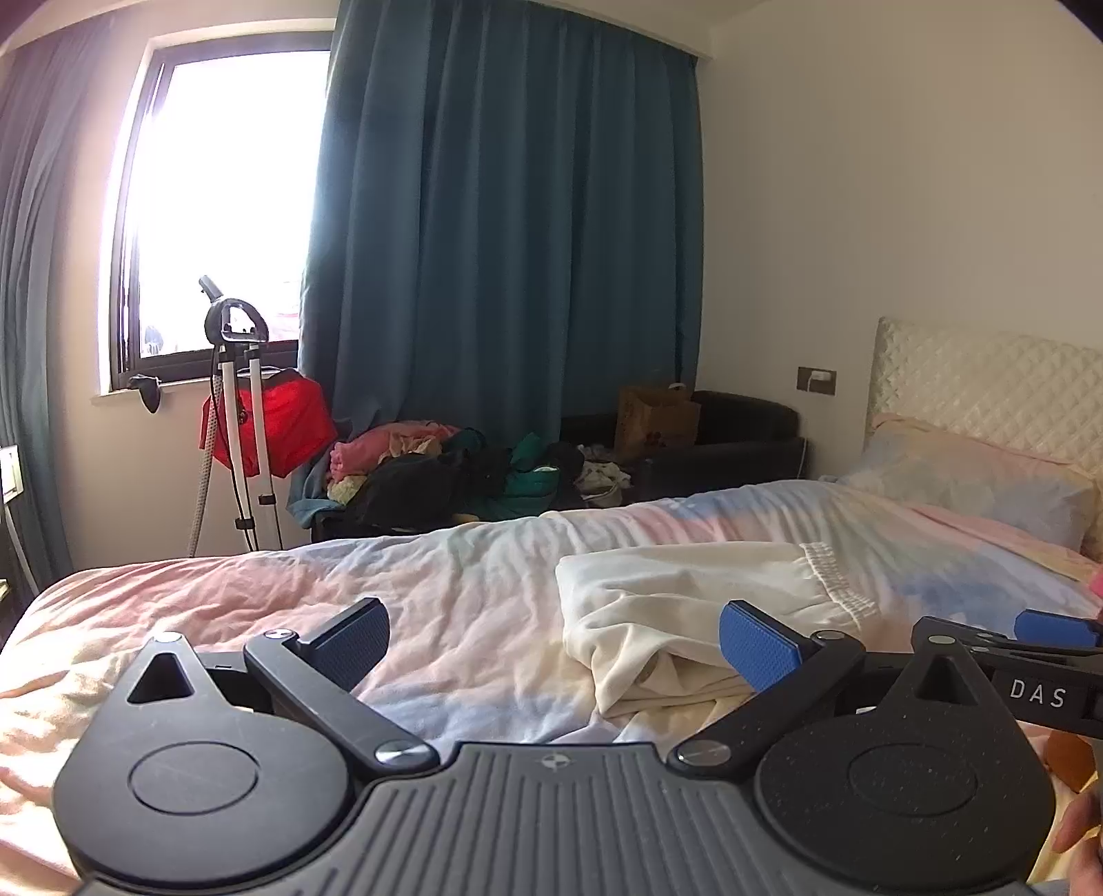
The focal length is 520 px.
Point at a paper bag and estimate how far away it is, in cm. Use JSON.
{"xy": [655, 421], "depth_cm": 181.1}
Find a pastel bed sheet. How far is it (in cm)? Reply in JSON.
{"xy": [449, 600], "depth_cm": 65.5}
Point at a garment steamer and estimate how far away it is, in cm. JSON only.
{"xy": [238, 414], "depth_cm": 109.6}
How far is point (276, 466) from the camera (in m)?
1.347
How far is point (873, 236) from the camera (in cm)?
124.7
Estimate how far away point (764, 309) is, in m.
1.742
